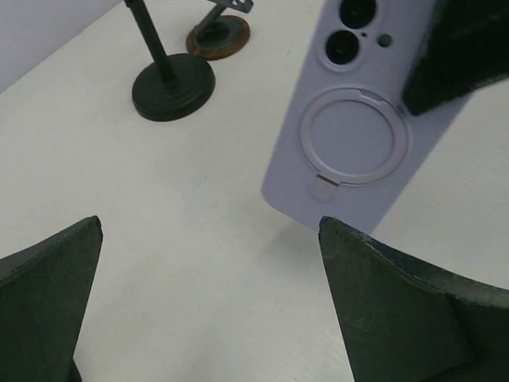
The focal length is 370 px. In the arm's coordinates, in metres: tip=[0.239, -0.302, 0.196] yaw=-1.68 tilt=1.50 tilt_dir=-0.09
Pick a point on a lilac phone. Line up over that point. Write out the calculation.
Lilac phone: at (358, 103)
Going straight down, the gripper lands at: (269, 330)
Offset right in the image ~ 0.074 m
Offset up in the image ~ 0.067 m
Image right, in the arm's axes = (cos(yaw), sin(yaw)) = (cos(-1.68), sin(-1.68)) = (-0.109, -0.994)
Image up, in the arm's axes = (-sin(yaw), cos(yaw)) = (0.994, -0.109)
Move = offset right * image right + offset up * image up = 0.074 * (-0.109, -0.994) + 0.067 * (0.994, -0.109) = (0.059, -0.081) m
Target = tip + move = (0.239, -0.302) + (0.059, -0.081) = (0.298, -0.383) m
Distance to move = sqrt(0.059**2 + (-0.081)**2) = 0.100 m
Lined up before moving (within 0.02 m)? 0.100 >= 0.02, so no
